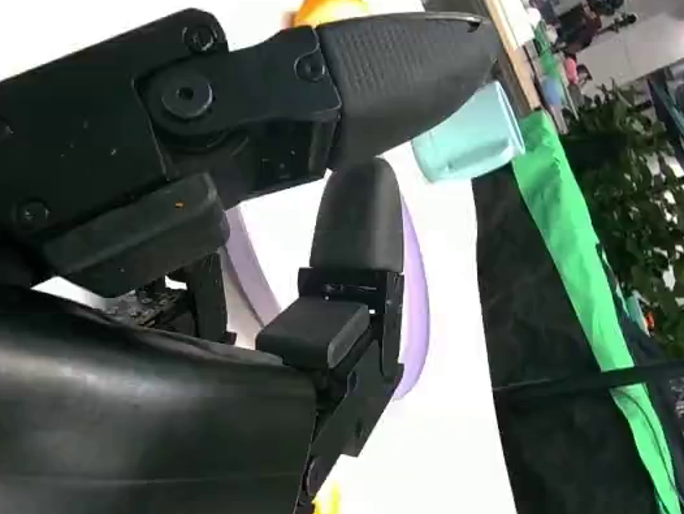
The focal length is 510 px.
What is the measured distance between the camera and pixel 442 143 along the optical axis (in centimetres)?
59.3

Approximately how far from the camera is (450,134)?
0.588m

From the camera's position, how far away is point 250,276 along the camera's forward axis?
0.255 meters

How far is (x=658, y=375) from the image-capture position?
798 millimetres
